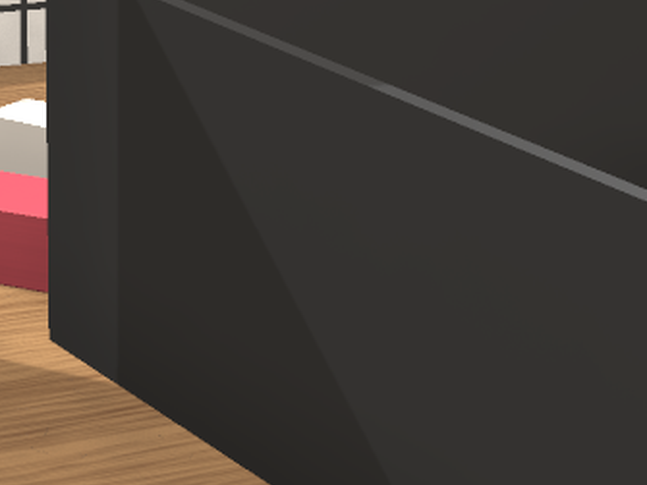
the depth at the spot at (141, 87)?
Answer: 615 mm.
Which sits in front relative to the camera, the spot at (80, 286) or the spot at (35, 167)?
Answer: The spot at (80, 286).
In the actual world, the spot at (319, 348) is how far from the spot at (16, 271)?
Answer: 185 mm.
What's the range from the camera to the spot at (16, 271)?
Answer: 723 mm.
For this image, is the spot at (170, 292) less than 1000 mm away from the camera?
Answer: Yes.
